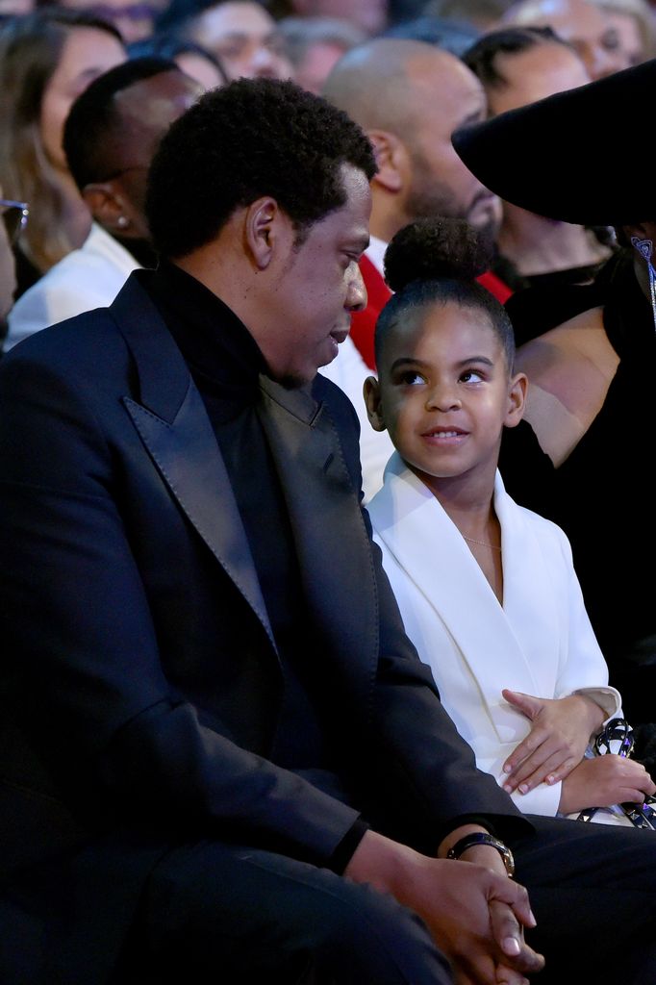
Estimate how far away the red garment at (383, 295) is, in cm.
600.4
